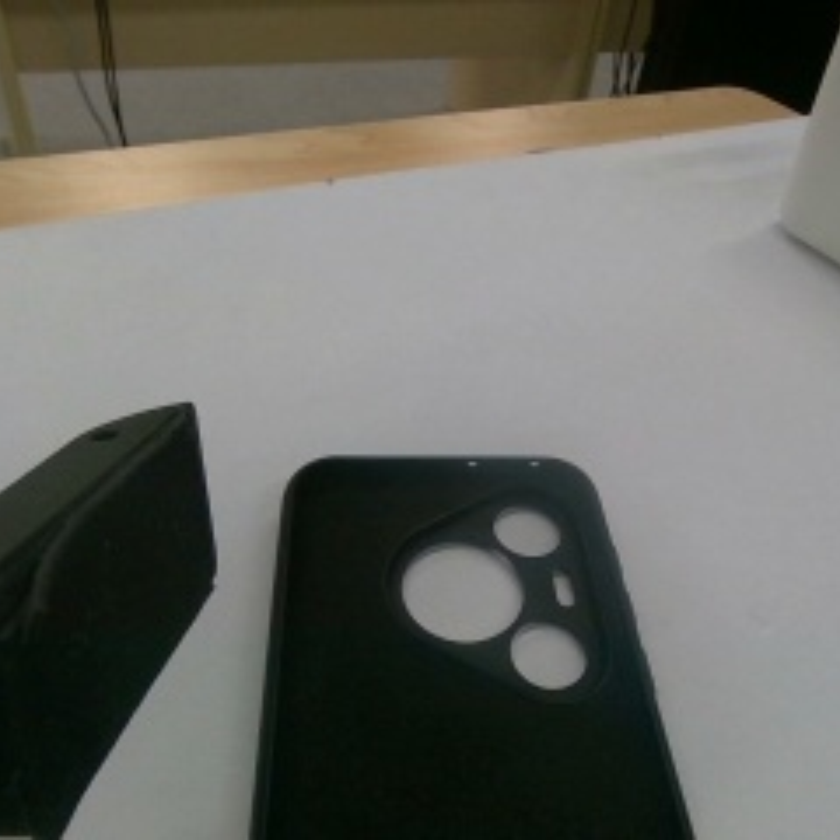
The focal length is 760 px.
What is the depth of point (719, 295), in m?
0.303
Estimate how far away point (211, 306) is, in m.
0.252
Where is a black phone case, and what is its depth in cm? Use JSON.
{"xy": [425, 747], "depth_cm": 15.2}
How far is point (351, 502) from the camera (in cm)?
19.3
